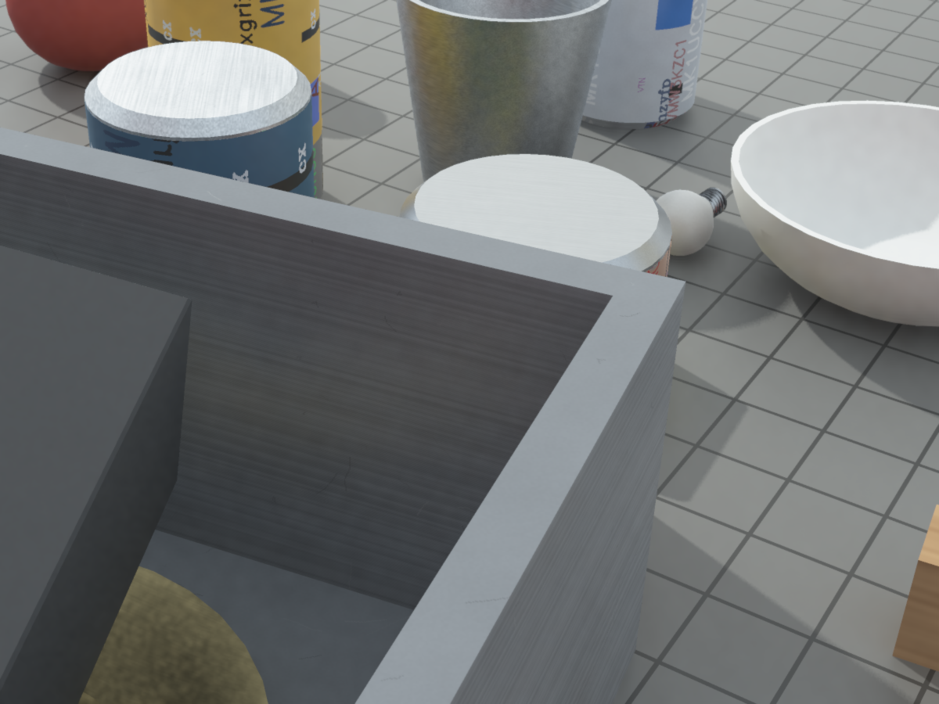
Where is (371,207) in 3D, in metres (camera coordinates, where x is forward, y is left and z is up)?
(0.624, 0.042, 0.062)

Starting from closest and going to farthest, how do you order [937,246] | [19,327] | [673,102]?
[19,327] → [937,246] → [673,102]

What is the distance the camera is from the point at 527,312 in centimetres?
34.6

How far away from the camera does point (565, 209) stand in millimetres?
392

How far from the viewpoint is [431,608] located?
0.246 meters

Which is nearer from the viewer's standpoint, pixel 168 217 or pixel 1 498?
pixel 1 498

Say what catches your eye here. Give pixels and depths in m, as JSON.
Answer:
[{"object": "bulb", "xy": [692, 217], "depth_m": 0.580}]

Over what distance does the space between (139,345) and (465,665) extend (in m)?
0.123

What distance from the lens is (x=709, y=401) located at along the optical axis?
1.676 ft

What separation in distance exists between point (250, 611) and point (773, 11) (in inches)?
22.31

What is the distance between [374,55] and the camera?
2.517 feet

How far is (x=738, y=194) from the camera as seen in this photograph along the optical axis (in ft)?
1.829

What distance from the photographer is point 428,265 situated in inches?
13.80

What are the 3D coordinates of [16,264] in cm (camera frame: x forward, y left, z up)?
(32.9, 10.3, 2.0)

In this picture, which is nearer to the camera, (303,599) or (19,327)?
(19,327)

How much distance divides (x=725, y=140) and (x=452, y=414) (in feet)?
1.202

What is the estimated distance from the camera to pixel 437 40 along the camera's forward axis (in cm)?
58.0

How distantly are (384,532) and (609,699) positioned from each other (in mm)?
76
